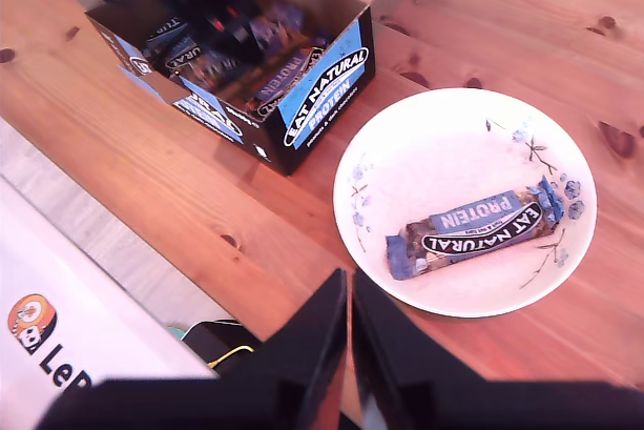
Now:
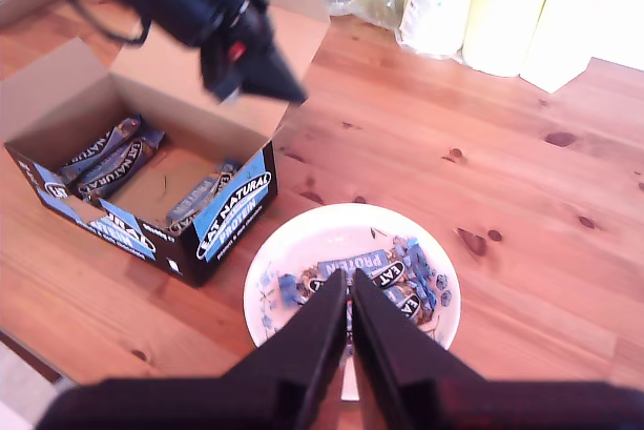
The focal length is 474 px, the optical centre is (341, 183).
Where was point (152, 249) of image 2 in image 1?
[239, 133]
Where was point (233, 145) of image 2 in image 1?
[325, 13]
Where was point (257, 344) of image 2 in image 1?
[347, 244]
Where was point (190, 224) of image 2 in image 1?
[275, 109]
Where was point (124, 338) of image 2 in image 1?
[214, 221]
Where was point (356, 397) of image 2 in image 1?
[456, 314]
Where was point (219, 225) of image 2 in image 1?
[308, 110]
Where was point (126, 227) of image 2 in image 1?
[211, 109]
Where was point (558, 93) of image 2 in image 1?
out of view
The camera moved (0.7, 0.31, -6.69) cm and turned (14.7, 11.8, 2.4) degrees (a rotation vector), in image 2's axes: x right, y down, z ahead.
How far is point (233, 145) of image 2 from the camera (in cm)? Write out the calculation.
Same point in image 1: (325, 13)
Lens distortion: small
Without the rotation = (325, 13) rotated by (-14.7, -11.8, -2.4) degrees = (224, 142)
Shift in x = 224 - 233 = -9 px, too small to triangulate
Estimated depth: about 54.7 cm
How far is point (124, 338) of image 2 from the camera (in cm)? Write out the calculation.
Same point in image 1: (214, 221)
Lens distortion: small
Without the rotation = (214, 221) rotated by (-14.7, -11.8, -2.4) degrees = (94, 367)
Shift in x = 94 - 124 = -30 px
Pixels from centre = 94 - 341 = -247 px
Depth = (focal length * move right - pixels from centre * move ahead) / shift = (474 * 0.7 - (-247) * (-6.69)) / (-30) = (331.8 - 1652.43) / (-30) = -1320.63 / (-30) = 44.0 cm
